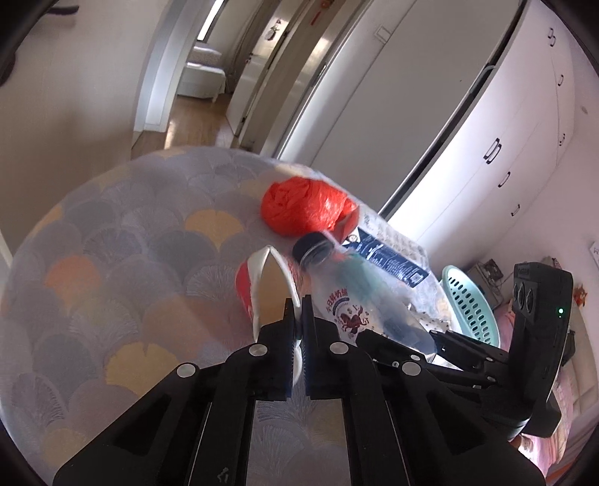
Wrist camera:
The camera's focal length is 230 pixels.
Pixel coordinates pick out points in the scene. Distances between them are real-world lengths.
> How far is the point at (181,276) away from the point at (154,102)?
About 226.7 cm.
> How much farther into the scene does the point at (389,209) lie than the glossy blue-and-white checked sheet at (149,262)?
I can't tell, because I don't see any glossy blue-and-white checked sheet.
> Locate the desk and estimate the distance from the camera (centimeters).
(112,299), 12.1 cm
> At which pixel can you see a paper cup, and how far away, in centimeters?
(262,295), 12.2 cm
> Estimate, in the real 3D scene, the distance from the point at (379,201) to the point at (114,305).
About 83.2 cm.
